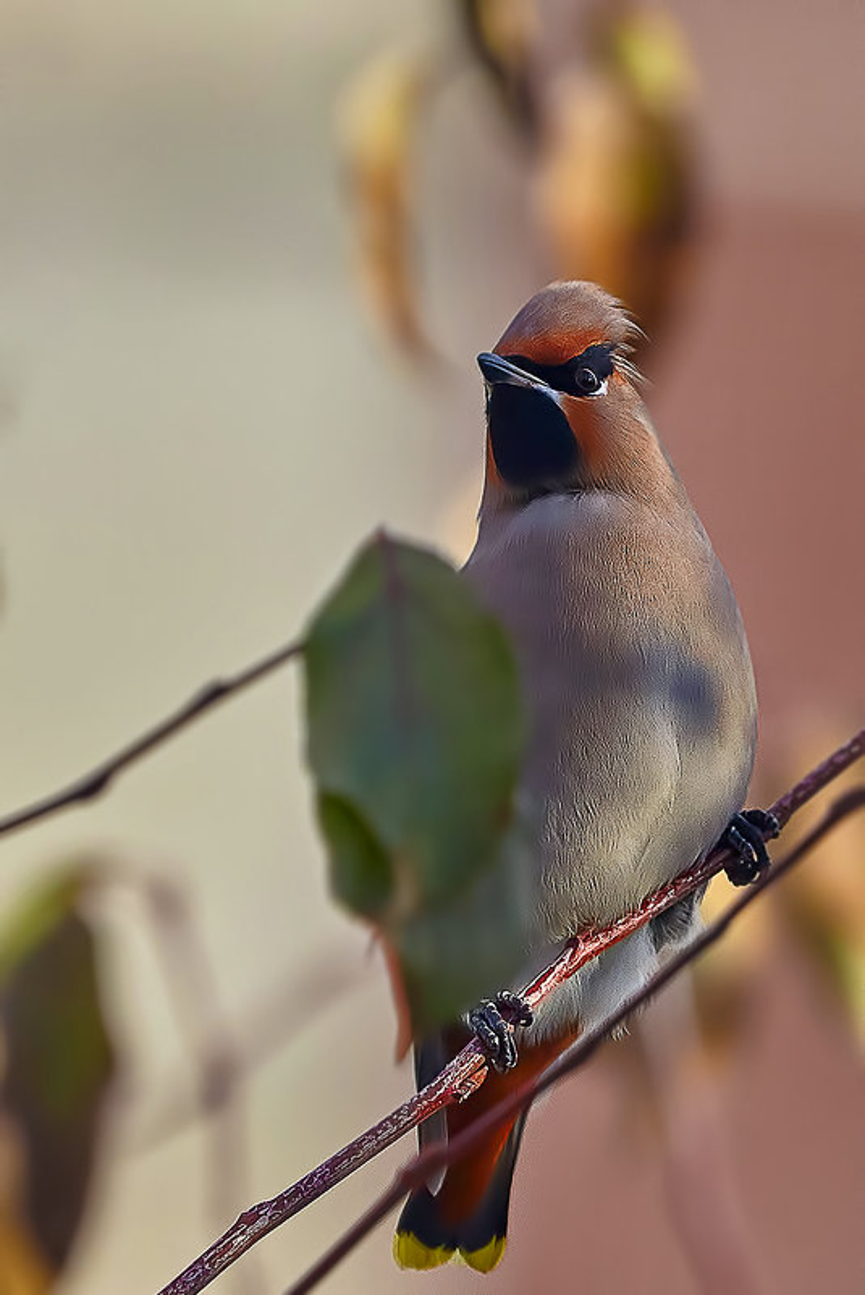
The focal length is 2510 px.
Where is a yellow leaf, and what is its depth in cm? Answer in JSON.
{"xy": [385, 186], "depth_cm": 47.9}
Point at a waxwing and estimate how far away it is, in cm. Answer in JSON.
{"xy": [589, 704], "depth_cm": 44.4}
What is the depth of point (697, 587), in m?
0.457
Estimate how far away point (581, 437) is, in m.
0.476
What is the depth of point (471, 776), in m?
0.302
